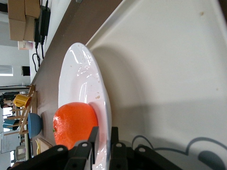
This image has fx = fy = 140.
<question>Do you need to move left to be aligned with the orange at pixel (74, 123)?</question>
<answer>Yes</answer>
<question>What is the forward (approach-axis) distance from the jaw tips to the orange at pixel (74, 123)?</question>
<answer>2.1 centimetres</answer>
